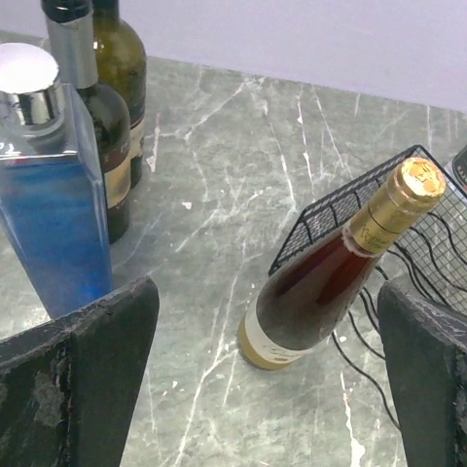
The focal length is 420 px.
Which half, top or bottom, does the round silver cap near <17, 68> occupy after the frame is given a three-quarter turn anticlockwise?
Top
If an outpainting tool extended the scene outward past the wine bottle near <120, 49>, away from the gold foil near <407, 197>, which border would grow, right or left?
Left
If the photo were a map with north at the top, would the gold foil be south of the round silver cap near <17, 68>?
Yes
The round silver cap near <17, 68> is not as close as the gold foil to which side edge of the photo, right or left?
Right
In a NumPy image array indexed as img[row, col] with row 0 at the top, is the row index of the wine bottle near <120, 49> smaller than that of the gold foil?
Yes
Were both items moved onto the same ray from the camera without changing their distances, which would be the occluder, the wine bottle near <120, 49> or the gold foil?
The gold foil
